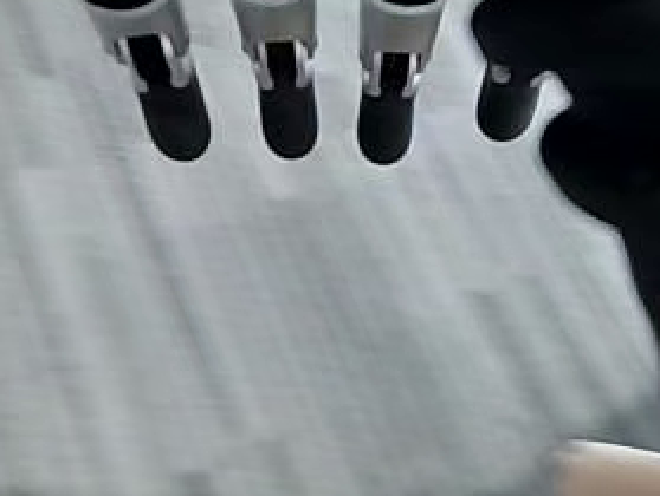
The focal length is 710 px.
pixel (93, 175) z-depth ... 27.2 in.
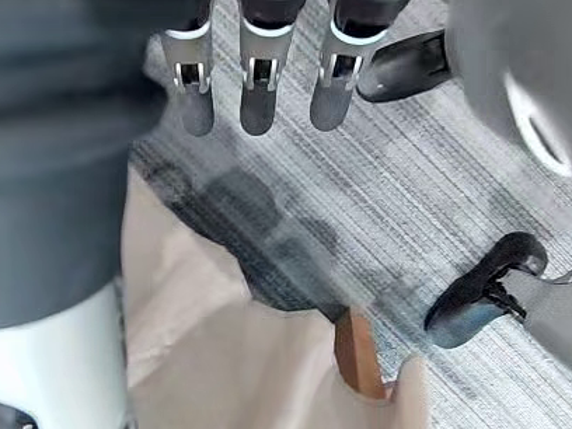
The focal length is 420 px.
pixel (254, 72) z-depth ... 6.1 in.
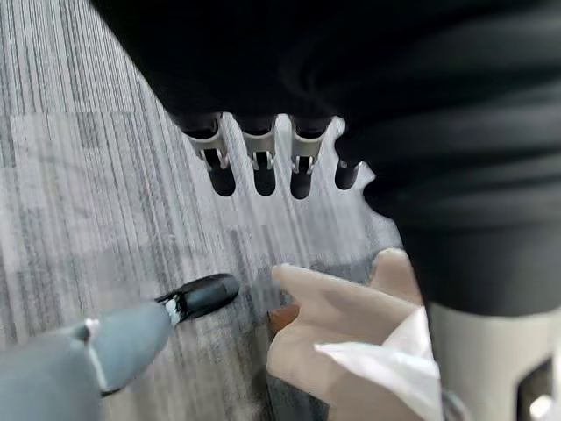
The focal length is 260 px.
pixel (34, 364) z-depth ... 7.2 in.
